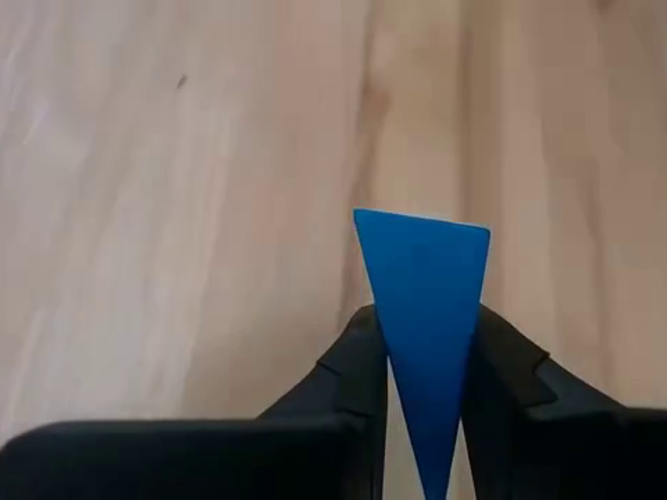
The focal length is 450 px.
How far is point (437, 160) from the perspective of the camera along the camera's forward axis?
0.631ft

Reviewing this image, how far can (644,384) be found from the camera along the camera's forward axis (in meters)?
0.18

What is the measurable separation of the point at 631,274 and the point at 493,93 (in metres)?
0.11

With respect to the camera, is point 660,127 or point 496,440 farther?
point 660,127

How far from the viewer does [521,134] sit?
210 millimetres

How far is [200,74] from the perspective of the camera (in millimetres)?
179

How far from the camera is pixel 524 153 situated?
0.21 meters

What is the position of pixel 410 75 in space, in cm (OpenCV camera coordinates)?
(3.6, -8.0, 20.5)

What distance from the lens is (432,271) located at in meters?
0.08

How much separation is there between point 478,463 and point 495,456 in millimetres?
11

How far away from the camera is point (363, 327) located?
0.09 m

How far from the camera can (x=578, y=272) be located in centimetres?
19.1

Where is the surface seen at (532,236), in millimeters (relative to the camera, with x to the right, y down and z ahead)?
(87, -6, 191)

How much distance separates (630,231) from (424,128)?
0.369 ft

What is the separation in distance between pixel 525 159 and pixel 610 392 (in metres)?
0.11

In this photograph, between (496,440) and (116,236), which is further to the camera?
(116,236)

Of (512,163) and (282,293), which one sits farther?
(512,163)

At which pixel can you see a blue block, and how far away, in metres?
[421, 284], 0.081 metres
